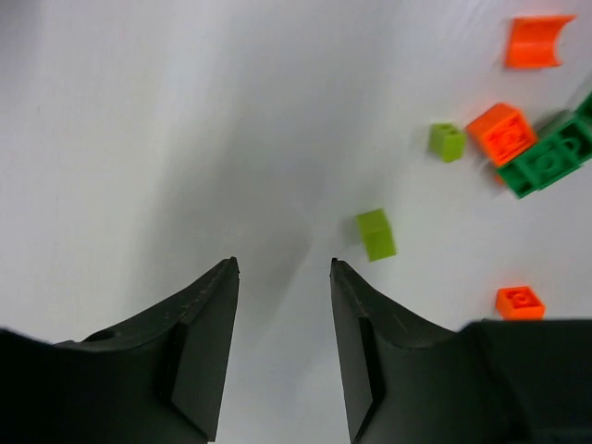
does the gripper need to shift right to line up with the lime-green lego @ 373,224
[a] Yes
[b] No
[a] Yes
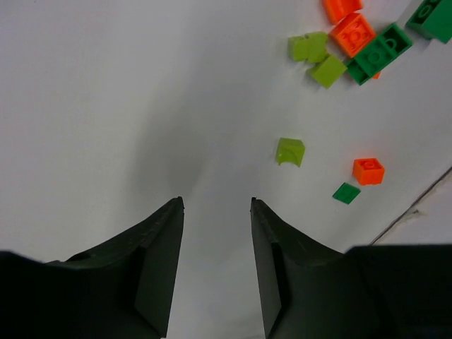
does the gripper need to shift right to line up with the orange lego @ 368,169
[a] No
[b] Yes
[b] Yes
